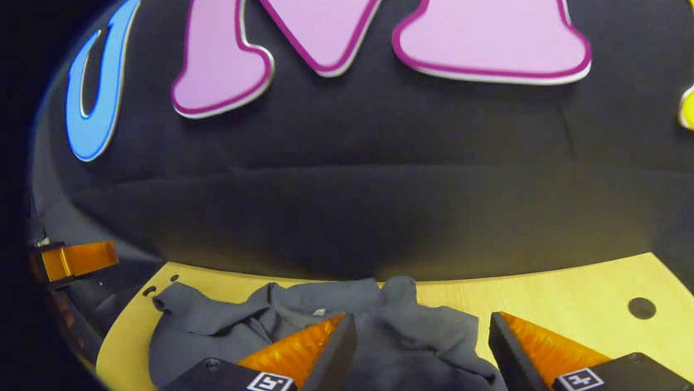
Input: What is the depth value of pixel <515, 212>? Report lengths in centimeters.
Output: ~24.1 centimetres
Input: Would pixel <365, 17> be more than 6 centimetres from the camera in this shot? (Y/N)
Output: Y
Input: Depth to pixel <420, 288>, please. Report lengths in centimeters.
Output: ~37.1 centimetres
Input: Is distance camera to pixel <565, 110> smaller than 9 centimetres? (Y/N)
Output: N
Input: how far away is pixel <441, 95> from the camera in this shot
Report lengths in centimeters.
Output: ~18.0 centimetres
